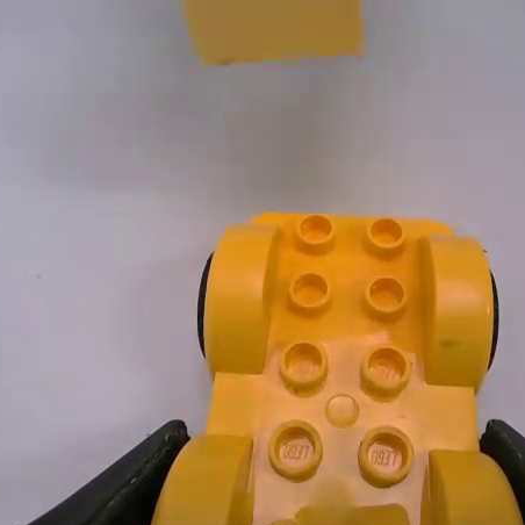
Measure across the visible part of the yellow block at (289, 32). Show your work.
Physical span: about 3.4 cm
Opposite edges: (192, 32), (361, 32)
Apparent span = 361 - 192 = 169 px
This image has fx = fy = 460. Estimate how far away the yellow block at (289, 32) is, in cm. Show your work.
Depth = focal length * physical span / apparent span = 460 * 3.4 / 169 = 9.3 cm
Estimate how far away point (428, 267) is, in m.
0.094
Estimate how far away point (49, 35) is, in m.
0.181
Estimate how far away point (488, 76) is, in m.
0.170
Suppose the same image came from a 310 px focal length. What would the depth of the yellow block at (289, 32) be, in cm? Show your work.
Depth = focal length * physical span / apparent span = 310 * 3.4 / 169 = 6.2 cm
